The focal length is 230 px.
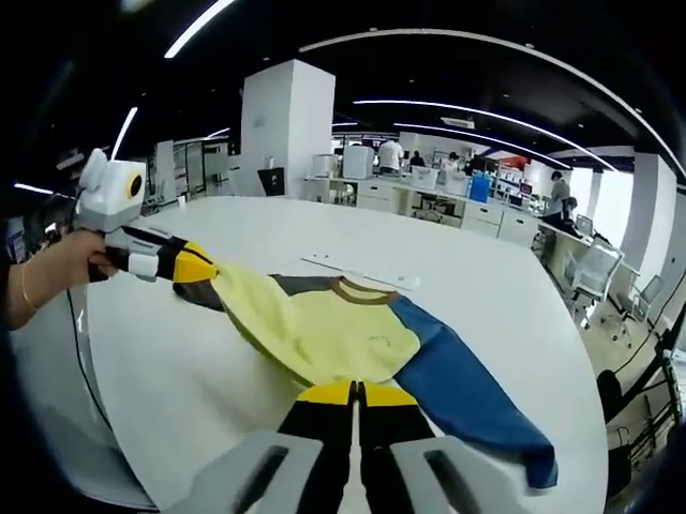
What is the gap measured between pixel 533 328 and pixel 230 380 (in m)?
0.561

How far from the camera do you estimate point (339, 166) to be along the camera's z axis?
2.541m

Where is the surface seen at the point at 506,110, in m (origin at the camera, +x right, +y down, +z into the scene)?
(3.234, -3.477, 2.955)

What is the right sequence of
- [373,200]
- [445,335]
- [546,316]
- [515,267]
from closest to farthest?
[445,335] → [546,316] → [515,267] → [373,200]

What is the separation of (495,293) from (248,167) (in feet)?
11.062

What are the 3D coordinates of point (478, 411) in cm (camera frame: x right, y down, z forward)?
(16.3, 17.7, 22.1)

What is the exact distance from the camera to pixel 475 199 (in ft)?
6.673

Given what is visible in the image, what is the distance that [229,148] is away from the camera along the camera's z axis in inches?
108.18

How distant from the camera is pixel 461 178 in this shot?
6.599ft

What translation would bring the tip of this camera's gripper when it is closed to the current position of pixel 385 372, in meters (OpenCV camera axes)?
(0.032, 0.075, 0.155)

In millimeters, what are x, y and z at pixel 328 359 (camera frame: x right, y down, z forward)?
(-34, 116, 296)

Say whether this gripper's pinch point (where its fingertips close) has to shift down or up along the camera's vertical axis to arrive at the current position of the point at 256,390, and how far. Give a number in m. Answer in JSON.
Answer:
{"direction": "down", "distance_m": 0.093}

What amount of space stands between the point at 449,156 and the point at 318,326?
636.6 cm

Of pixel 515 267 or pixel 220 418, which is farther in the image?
pixel 515 267

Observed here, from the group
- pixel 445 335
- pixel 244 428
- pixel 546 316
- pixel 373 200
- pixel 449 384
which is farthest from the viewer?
pixel 373 200

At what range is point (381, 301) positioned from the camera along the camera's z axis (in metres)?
0.431

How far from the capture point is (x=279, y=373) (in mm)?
276

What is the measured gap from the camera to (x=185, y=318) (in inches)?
13.46

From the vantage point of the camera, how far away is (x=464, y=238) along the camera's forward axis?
81.9cm

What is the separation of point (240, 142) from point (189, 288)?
10.739 feet

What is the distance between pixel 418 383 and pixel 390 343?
8.2cm

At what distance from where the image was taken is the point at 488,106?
121.21 inches

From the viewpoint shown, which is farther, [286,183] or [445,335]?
[286,183]

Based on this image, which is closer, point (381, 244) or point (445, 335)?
point (445, 335)

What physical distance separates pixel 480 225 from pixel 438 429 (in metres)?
2.230

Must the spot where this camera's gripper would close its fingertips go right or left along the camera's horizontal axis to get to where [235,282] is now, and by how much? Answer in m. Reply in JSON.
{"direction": "left", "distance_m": 0.132}

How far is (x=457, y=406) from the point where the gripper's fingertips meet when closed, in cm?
19.9
